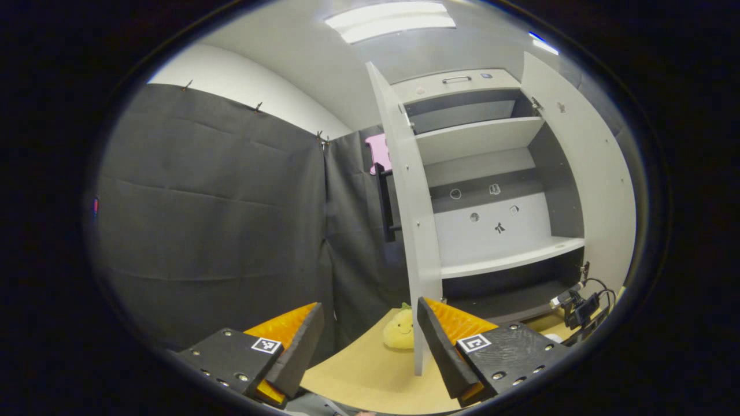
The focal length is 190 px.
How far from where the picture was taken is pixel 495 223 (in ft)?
2.08

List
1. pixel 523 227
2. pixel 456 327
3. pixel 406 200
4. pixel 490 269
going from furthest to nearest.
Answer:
pixel 523 227 > pixel 490 269 > pixel 406 200 > pixel 456 327

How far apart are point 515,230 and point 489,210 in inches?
6.07

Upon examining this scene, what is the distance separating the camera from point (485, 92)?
53.0cm

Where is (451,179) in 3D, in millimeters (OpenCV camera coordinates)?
(363, -157, 754)

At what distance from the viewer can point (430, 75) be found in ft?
1.99

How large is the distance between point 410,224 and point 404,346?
30.25 inches

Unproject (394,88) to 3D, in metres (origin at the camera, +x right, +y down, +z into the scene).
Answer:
(0.118, -0.654, 0.687)

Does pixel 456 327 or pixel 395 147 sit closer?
pixel 456 327

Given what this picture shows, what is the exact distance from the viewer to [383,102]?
0.997 feet

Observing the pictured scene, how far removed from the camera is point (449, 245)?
2.331ft

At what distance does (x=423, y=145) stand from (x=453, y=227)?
0.40m

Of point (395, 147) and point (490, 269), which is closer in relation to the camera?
point (395, 147)

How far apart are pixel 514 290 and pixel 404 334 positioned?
505mm

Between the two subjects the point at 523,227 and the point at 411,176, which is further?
the point at 523,227

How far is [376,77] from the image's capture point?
0.34 meters

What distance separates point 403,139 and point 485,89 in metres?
0.62

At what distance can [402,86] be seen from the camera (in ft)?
2.19

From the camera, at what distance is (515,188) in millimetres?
606

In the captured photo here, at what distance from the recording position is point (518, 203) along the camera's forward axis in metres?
0.59

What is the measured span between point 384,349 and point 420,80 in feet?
4.71

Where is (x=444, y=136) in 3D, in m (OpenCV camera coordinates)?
(0.279, -0.316, 0.594)

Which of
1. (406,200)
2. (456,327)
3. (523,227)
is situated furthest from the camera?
(523,227)
